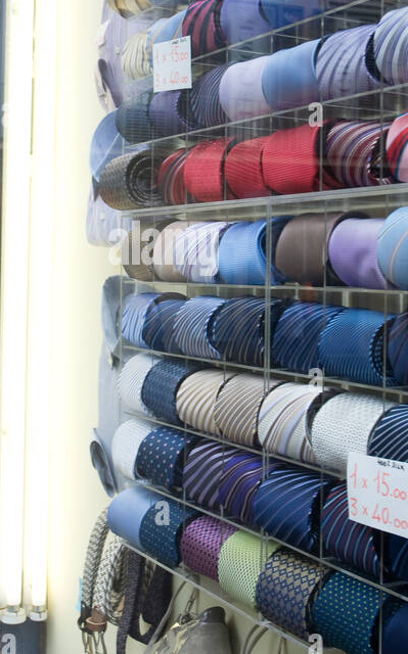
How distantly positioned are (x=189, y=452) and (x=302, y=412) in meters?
0.34

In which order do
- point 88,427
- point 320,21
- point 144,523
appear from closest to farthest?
point 320,21
point 144,523
point 88,427

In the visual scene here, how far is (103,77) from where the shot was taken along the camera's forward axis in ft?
6.81

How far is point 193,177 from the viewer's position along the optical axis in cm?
163

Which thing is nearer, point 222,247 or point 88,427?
point 222,247

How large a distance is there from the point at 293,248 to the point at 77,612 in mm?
1357

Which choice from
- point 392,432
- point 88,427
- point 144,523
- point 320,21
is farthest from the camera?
point 88,427

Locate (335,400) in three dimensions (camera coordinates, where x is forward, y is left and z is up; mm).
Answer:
(1320, -176, -97)

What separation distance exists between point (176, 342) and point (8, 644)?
46.2 inches

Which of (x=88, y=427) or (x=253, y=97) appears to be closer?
(x=253, y=97)

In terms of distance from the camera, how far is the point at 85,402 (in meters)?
2.33

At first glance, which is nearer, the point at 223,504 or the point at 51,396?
the point at 223,504

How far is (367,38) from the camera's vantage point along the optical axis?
4.10ft

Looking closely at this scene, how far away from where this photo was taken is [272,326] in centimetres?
147

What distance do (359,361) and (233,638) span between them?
2.39 feet

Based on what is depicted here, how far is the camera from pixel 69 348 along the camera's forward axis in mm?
2401

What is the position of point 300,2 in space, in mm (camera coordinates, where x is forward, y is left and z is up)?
(1411, -139, 472)

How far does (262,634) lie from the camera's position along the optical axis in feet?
5.50

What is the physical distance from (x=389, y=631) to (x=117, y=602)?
959 mm

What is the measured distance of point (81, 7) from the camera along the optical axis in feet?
7.64

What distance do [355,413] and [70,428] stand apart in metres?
1.25

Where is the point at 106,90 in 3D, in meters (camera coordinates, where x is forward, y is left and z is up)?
(2.08, 0.21, 0.51)

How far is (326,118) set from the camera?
1.39 m
